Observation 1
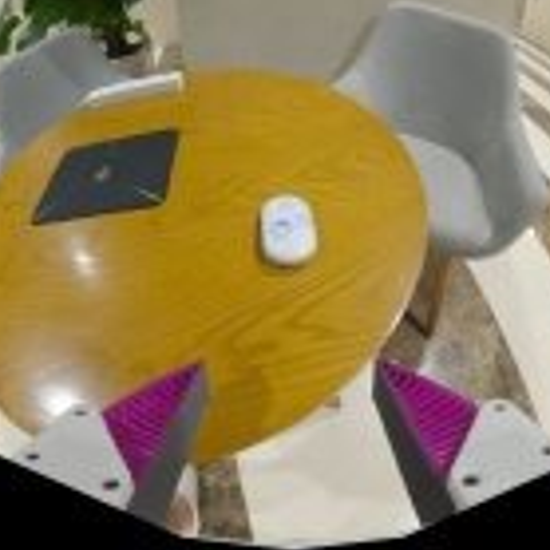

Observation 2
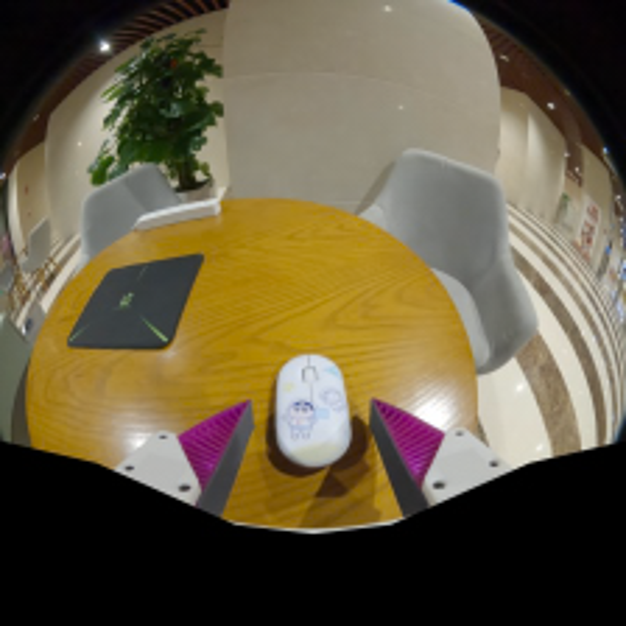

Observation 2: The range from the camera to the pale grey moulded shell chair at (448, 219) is 0.833 m.
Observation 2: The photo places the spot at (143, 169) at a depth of 0.816 m.
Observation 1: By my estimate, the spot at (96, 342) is 0.344 m from the camera.
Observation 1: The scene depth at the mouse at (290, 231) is 0.385 m.
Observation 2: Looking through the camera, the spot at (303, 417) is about 0.171 m away.
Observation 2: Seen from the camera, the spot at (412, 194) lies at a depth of 0.846 m.
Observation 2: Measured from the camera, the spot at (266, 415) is 0.202 m away.
